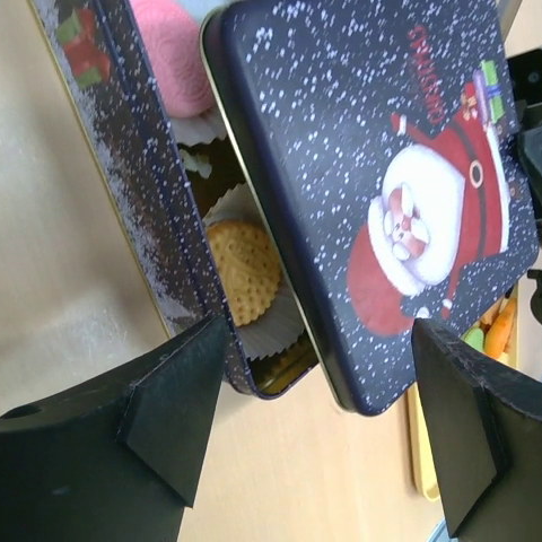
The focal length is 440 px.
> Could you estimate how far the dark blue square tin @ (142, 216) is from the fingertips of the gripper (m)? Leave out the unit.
0.073
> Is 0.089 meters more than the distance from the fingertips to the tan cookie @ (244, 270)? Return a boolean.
true
